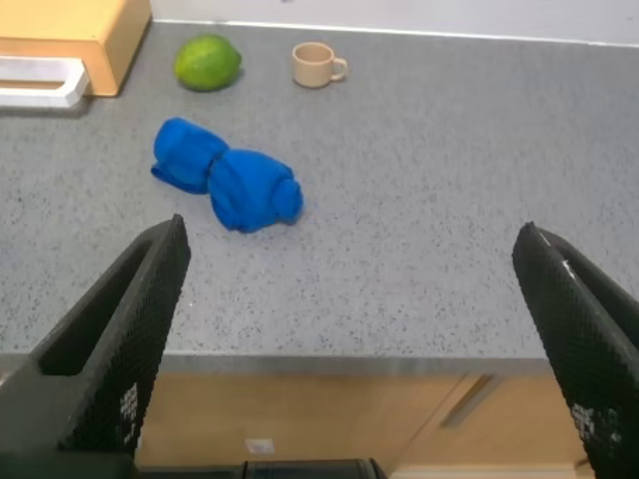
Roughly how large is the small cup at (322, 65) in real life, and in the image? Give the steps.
Actual size ≈ 7.3 cm
Opposite edges: (293, 65), (346, 65)
Size in the image = 346 - 293 = 53 px
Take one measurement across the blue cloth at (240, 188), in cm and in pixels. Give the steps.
Actual size ≈ 16.7 cm
Opposite edges: (154, 151), (298, 214)
Size in the image = √((298 - 154)² + (214 - 151)²) = 157 px
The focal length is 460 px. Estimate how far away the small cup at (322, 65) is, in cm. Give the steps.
Depth = focal length × actual size / size in the image = 460 × 7.3 / 53 = 63.4 cm
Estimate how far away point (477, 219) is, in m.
0.491
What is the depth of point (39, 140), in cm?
53.1
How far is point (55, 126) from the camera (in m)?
0.546
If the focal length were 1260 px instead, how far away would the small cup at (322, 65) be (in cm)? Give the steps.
Depth = focal length × actual size / size in the image = 1260 × 7.3 / 53 = 173.5 cm
